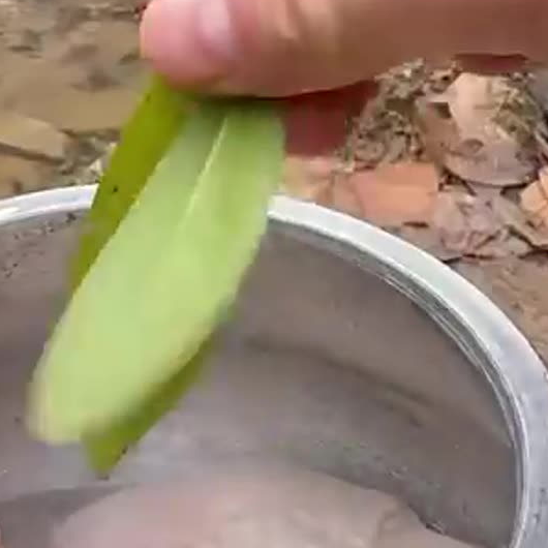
### Would you say the brown leaf at (473, 150) is behind pixel (518, 374), depth-wise, from the camera's view? Reply YES or NO.
YES

### Tell me how far into the scene pixel (194, 320) sits, measured from the camera.
Somewhere near 80.0 cm.

### What's the spatial distance between the brown leaf at (473, 150) and pixel (194, 320)?
I'd say 58.2 cm.

### From pixel (262, 146), how far is pixel (74, 424)?
They're about 12.0 cm apart.

### How far off is pixel (74, 424) from whoever took this picture?
I'd estimate 78.8 cm.

